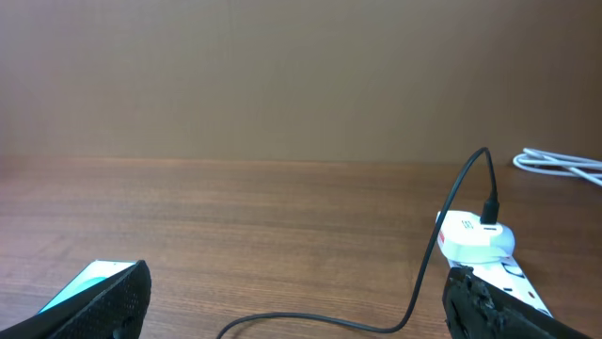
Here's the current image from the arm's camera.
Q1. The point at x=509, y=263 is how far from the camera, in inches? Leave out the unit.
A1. 12.6

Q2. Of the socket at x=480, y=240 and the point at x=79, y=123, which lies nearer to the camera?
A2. socket at x=480, y=240

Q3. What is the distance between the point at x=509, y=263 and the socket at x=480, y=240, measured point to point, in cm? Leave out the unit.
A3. 4.4

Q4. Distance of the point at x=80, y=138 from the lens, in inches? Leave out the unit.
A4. 28.2

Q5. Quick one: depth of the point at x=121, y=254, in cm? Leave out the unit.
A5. 39.9

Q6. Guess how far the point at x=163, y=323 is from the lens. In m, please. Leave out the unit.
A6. 0.301

